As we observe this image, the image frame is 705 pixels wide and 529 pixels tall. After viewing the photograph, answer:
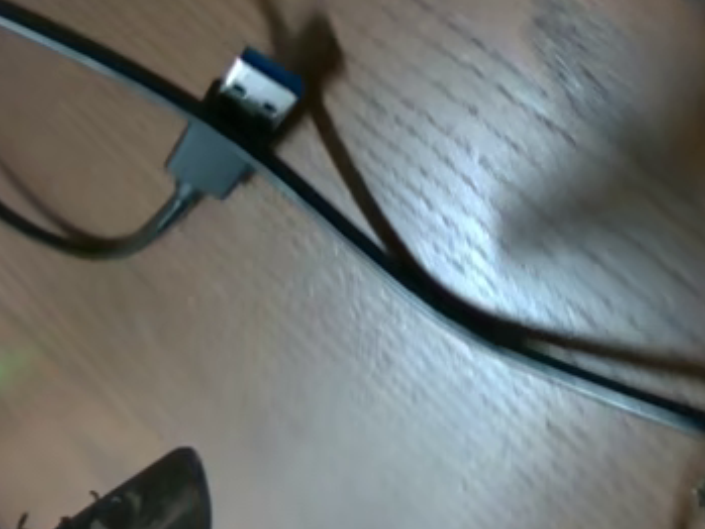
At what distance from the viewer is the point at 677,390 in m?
0.105

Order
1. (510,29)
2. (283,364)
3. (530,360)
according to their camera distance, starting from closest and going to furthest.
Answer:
(510,29), (530,360), (283,364)

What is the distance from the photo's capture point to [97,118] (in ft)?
0.570

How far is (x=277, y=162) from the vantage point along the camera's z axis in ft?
0.455

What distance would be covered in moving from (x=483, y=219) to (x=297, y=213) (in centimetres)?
4.5

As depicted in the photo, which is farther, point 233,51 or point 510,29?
point 233,51

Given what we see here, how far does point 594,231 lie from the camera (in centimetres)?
10.4

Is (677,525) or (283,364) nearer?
(677,525)

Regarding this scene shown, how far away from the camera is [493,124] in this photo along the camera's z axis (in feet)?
0.353

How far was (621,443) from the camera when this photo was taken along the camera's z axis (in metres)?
0.116

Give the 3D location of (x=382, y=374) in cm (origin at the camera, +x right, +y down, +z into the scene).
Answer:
(0.7, 2.5, 14.8)

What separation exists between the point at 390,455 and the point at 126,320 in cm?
9.5

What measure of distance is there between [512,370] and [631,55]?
0.205 feet

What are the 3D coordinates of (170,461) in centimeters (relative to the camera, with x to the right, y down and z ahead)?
(-2.4, 2.7, 9.2)

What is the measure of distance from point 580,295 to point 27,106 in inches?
6.23

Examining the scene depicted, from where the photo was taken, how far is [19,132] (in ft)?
0.653

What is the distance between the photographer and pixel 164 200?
0.171 m

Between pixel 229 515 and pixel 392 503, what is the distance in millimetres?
75

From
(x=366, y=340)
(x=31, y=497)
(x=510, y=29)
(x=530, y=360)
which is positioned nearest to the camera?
(x=510, y=29)

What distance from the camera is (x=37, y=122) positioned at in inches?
7.54

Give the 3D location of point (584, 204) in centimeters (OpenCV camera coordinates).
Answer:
(3.8, -1.0, 10.3)

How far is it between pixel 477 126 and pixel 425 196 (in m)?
0.018

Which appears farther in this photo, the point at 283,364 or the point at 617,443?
the point at 283,364
